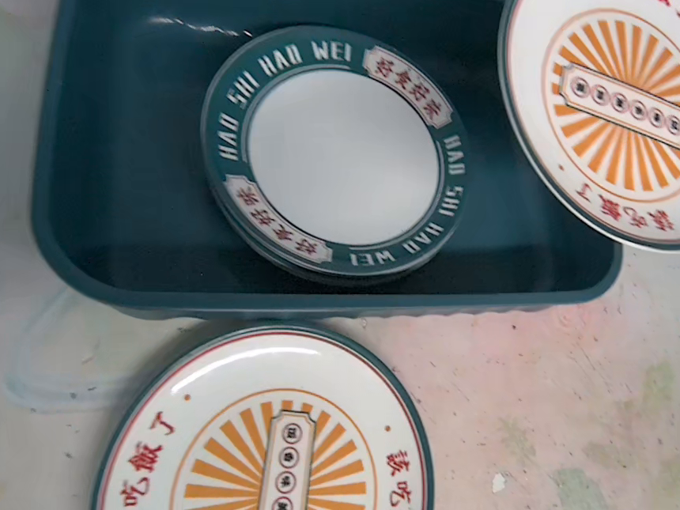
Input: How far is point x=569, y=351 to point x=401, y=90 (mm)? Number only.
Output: 228
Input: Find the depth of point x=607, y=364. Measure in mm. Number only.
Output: 395
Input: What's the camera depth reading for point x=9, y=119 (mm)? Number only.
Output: 381
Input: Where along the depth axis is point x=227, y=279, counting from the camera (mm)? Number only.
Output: 362
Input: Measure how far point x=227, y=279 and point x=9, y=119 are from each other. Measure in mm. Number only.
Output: 165
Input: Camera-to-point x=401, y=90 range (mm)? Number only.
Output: 383
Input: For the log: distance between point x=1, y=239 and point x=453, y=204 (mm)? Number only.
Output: 271
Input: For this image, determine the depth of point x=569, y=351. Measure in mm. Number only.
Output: 393
